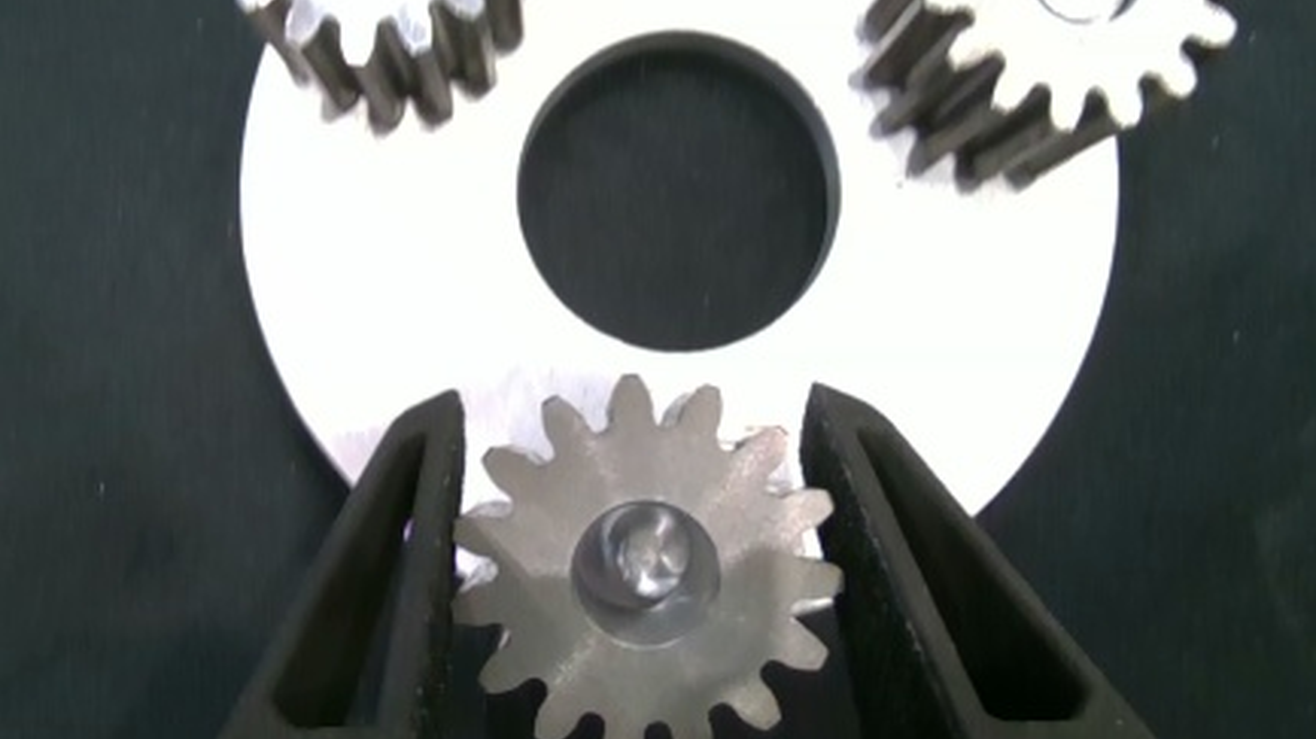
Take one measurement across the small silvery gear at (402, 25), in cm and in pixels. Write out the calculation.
True span ≈ 3.7 cm
Edges: (256, 25), (521, 25)
Span in pixels = 521 - 256 = 265 px
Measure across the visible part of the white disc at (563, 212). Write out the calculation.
True span ≈ 13.6 cm
Edges: (244, 211), (1116, 216)
Span in pixels = √((1116 - 244)² + (216 - 211)²) = 872 px
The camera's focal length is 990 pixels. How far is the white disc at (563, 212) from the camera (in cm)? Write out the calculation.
Depth = focal length × true span / span in pixels = 990 × 13.6 / 872 = 15.4 cm
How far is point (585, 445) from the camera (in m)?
0.099
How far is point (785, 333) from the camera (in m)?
0.154
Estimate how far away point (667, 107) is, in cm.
15.8
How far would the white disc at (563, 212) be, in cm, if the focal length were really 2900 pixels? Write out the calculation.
Depth = focal length × true span / span in pixels = 2900 × 13.6 / 872 = 45.2 cm
